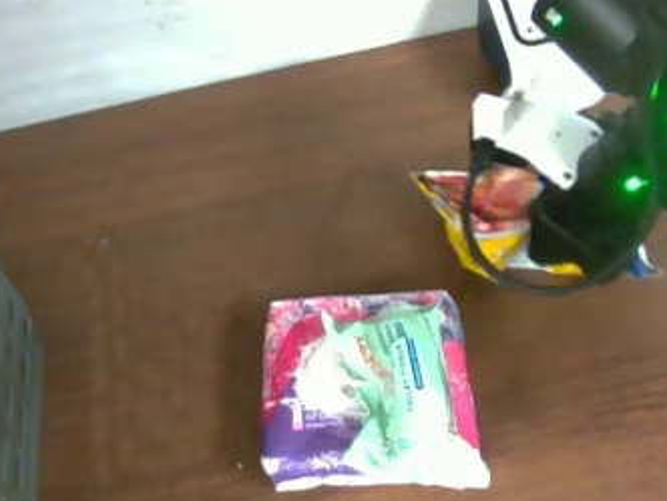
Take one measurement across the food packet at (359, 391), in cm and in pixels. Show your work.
Physical size ≈ 13.0 cm
Edge pixels: (263, 392), (468, 390)
Size in the image = √((468 − 263)² + (392 − 390)²) = 205 px
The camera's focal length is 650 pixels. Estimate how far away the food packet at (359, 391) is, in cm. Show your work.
Distance = focal length × physical size ÷ size in the image = 650 × 13.0 ÷ 205 = 41.2 cm
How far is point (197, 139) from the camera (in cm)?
60.8
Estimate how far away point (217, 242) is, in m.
0.549
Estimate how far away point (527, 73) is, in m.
0.531
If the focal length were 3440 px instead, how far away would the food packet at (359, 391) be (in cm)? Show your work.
Distance = focal length × physical size ÷ size in the image = 3440 × 13.0 ÷ 205 = 218.1 cm
